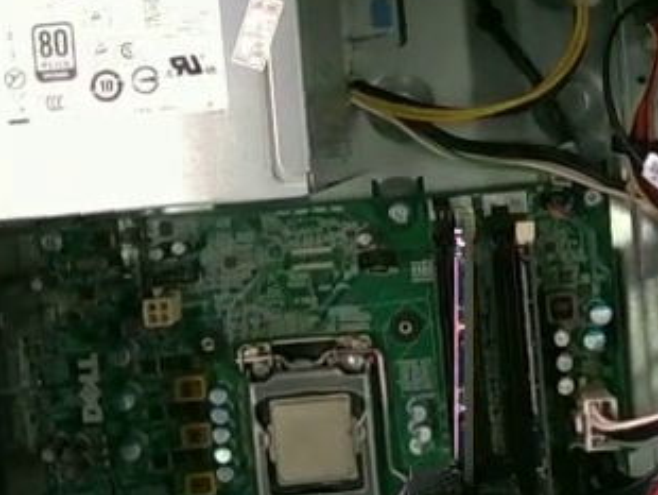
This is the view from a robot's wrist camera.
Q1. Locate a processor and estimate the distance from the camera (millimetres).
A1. (308,440), 322 millimetres

